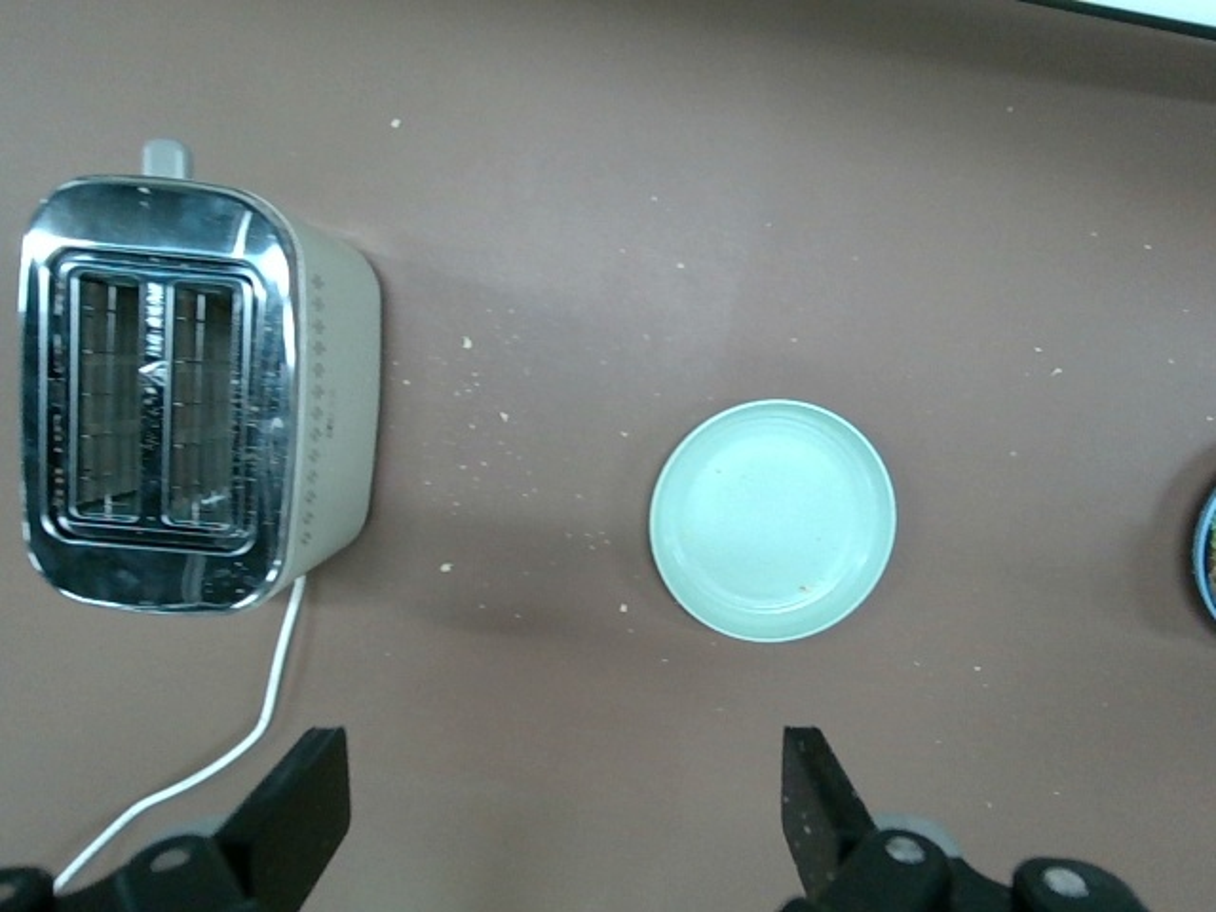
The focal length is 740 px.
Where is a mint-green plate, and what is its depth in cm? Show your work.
Location: (774, 498)
Edges: (650, 521), (895, 521)
Span in pixels = 895 - 650 = 245 px
Actual span ~ 19.9 cm
Distance from the camera = focal length * actual span / span in pixels = 740 * 19.9 / 245 = 60.1 cm
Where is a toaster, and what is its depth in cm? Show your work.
Location: (200, 331)
Edges: (199, 183), (199, 610)
Span in pixels = 610 - 183 = 427 px
Actual span ~ 24.0 cm
Distance from the camera = focal length * actual span / span in pixels = 740 * 24.0 / 427 = 41.6 cm
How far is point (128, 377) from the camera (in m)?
0.451
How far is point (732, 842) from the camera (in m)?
0.647
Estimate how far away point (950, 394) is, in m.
0.604
